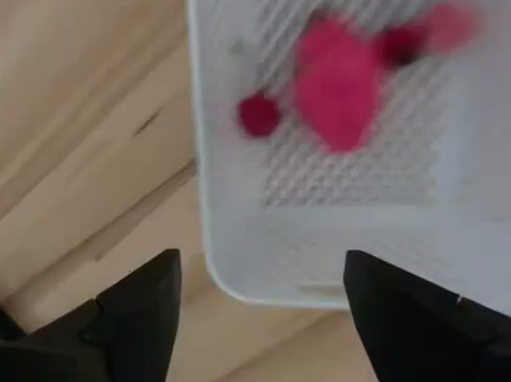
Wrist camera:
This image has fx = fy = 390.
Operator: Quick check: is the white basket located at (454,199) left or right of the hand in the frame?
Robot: right
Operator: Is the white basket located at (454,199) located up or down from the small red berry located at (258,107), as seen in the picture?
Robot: down
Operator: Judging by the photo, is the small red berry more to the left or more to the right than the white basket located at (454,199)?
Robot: left
